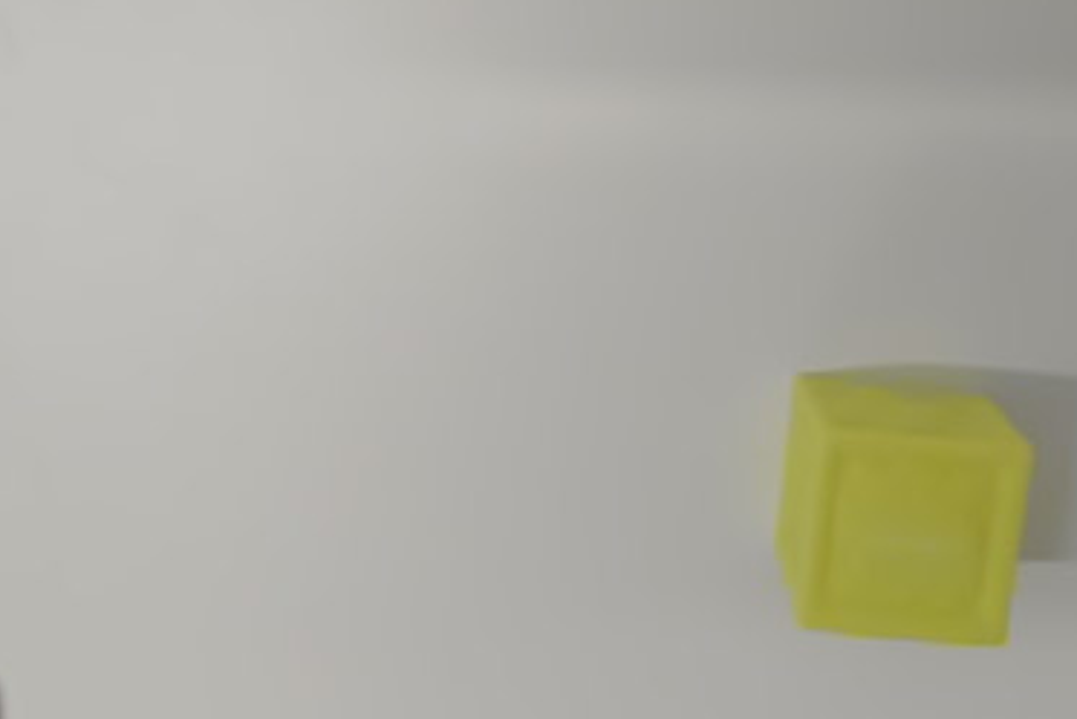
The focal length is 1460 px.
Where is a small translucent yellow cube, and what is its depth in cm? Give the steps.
Location: (902, 515)
Opposite edges: (884, 635), (919, 387)
Size in the image = sqrt((919 - 884)**2 + (635 - 387)**2) = 250 px
True size ~ 6.9 cm
Distance from the camera = focal length * true size / size in the image = 1460 * 6.9 / 250 = 40.3 cm
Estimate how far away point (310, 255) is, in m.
0.411
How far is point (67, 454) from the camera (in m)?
0.427
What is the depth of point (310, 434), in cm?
42.4
